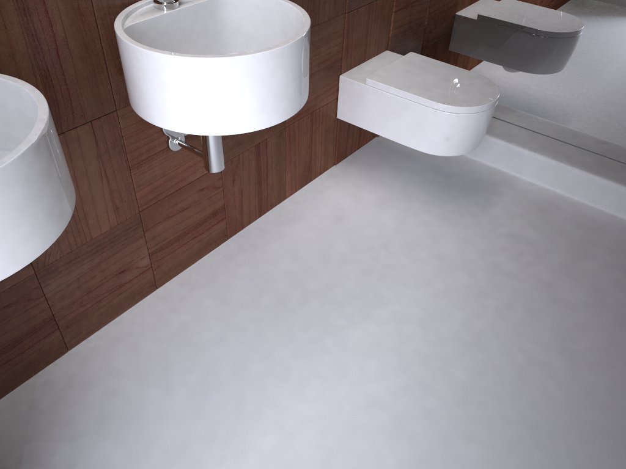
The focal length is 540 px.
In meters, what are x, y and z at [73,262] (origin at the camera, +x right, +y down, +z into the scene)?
(-0.63, 0.07, 1.42)

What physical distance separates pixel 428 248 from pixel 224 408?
2.99 feet

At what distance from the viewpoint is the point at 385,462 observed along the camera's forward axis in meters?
1.33

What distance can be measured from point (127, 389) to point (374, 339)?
71 centimetres

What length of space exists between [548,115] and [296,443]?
5.55ft

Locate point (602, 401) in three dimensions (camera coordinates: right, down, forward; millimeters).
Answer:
(790, 456, 1479)

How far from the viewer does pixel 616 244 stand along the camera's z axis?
1.98 m

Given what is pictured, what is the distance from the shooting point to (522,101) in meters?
2.29

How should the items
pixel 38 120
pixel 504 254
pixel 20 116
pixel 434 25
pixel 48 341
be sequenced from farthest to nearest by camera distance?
1. pixel 434 25
2. pixel 504 254
3. pixel 48 341
4. pixel 20 116
5. pixel 38 120

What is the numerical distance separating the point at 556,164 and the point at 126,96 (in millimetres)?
1656

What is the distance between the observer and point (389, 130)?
6.59ft

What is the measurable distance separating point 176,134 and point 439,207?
108 cm

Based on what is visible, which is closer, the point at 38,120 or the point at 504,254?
the point at 38,120

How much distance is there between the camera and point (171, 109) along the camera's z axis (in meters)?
1.09

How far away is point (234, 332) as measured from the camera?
1.62m

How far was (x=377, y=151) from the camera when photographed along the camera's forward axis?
2402 mm

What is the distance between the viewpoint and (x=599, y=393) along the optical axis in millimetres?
1499

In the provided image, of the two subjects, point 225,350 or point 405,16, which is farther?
point 405,16

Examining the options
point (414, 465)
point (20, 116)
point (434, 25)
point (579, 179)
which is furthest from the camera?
point (434, 25)

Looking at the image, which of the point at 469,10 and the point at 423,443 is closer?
the point at 423,443

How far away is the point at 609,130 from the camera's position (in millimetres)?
2123

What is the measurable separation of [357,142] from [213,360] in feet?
4.01

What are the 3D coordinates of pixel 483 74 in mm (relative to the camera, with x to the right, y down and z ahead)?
(736, -688, 2335)
